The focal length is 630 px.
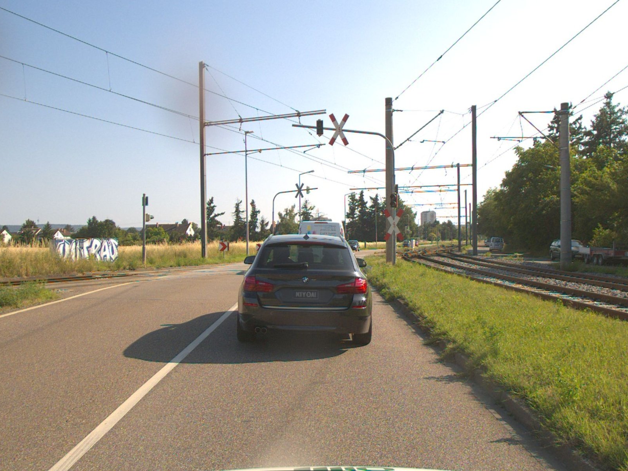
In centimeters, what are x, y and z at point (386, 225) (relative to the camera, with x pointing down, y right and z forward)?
(-44, 335, 2942)

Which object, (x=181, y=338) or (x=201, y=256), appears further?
(x=201, y=256)

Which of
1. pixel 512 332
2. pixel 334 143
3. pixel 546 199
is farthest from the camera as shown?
pixel 546 199

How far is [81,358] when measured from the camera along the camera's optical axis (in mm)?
7523

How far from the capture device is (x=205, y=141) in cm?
3553

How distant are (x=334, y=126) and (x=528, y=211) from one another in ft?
121

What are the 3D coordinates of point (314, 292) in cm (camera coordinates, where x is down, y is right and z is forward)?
(67, 0, 789)

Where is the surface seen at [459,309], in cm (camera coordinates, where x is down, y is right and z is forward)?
(116, 240, 1046)

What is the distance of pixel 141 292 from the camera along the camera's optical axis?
15.4m

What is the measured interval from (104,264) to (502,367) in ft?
76.8

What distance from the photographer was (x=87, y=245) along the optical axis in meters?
28.7

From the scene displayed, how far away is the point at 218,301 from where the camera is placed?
13741 mm

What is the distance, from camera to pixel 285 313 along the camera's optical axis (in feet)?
25.7

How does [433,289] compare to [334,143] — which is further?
[334,143]

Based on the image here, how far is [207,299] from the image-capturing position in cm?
1425

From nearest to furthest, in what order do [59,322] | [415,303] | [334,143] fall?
1. [59,322]
2. [415,303]
3. [334,143]

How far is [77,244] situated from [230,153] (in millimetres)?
10069

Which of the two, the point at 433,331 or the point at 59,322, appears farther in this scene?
the point at 59,322

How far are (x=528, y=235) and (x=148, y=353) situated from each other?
5538 centimetres

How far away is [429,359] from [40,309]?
7972 millimetres

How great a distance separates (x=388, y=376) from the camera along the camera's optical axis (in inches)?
269

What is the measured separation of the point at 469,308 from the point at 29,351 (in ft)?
21.6

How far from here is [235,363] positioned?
744cm
